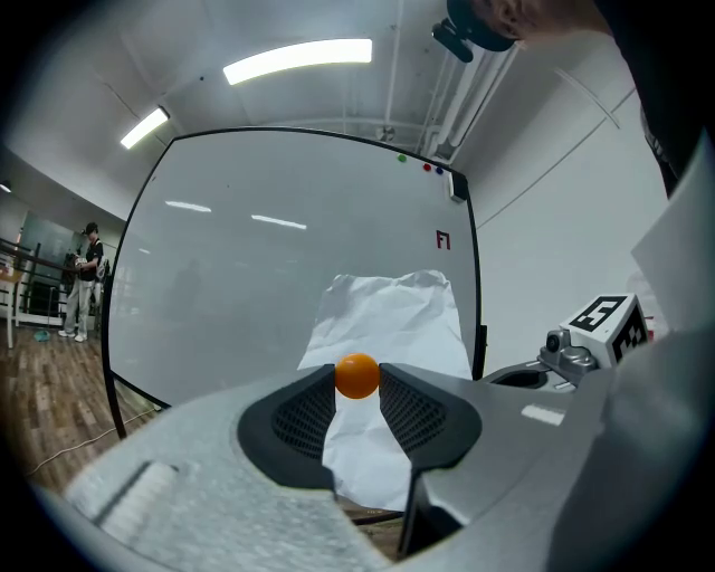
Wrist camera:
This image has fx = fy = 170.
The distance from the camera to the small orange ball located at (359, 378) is 4.0 inches.
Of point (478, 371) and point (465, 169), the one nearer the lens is point (478, 371).
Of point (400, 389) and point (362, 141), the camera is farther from point (362, 141).
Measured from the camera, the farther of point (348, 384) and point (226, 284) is point (226, 284).
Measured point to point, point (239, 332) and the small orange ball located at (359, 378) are 13.5 inches apart.
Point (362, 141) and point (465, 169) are 77.9 inches apart.
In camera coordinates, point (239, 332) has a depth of 12.6 inches.
